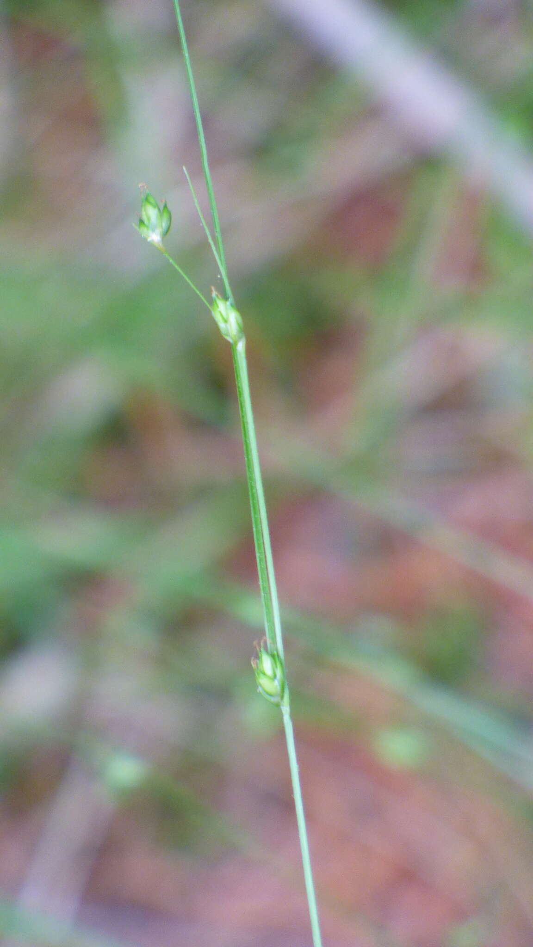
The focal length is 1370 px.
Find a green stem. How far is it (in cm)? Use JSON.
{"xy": [254, 494], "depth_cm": 12.5}
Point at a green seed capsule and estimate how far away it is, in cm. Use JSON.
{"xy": [269, 674], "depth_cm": 12.6}
